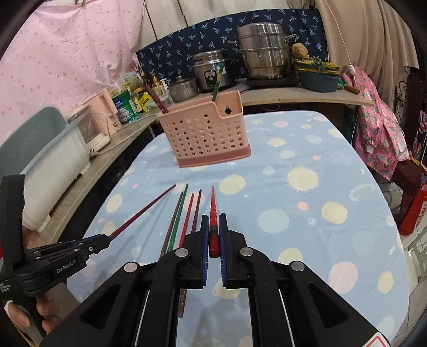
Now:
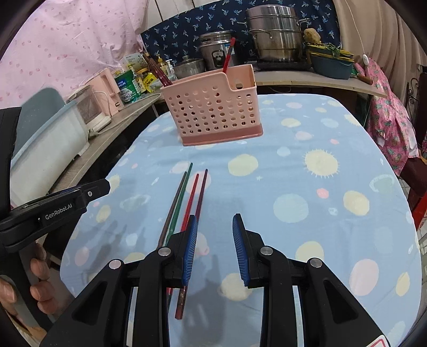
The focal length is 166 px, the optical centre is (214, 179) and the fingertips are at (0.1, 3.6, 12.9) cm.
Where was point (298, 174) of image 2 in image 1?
[281, 190]
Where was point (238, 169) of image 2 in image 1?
[228, 188]
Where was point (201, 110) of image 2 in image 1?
[194, 135]
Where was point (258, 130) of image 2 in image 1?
[246, 152]
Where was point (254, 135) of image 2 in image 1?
[242, 157]
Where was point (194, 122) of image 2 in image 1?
[188, 147]
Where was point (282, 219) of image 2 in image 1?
[266, 231]
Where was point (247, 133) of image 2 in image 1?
[236, 155]
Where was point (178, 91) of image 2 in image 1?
[173, 119]
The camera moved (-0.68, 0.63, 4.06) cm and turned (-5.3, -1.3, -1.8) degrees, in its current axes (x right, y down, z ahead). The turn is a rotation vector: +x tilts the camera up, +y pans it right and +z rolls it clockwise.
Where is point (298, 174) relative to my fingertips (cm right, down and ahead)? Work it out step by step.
In image 1: (281, 190)
Lens distortion: too large to triangulate
Estimated depth: about 23.9 cm
Right of the camera: about 13.2 cm
Down from the camera: about -0.8 cm
Offset = (right, down, depth) - fingertips = (13.2, -0.8, 23.9) - (0.1, 3.6, 12.9) = (13.1, -4.4, 11.0) cm
Between the fingers? no
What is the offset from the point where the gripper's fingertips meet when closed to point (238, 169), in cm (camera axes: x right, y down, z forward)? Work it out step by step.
In image 1: (228, 188)
Lens distortion: small
Without the rotation = (228, 188) rotated by (5.3, 1.3, 1.8) degrees = (232, 173)
Parallax in x = 232 - 238 = -6 px, too small to triangulate
Estimated depth: about 28.0 cm
Right of the camera = (x - centre x) * depth / focal length = (238 - 214) * 28.0 / 166 = 4.0 cm
Down from the camera = (y - centre y) * depth / focal length = (169 - 179) * 28.0 / 166 = -1.7 cm
Offset = (right, down, depth) - fingertips = (4.0, -1.7, 28.0) - (0.1, 3.6, 12.9) = (3.9, -5.3, 15.1) cm
Between the fingers? no
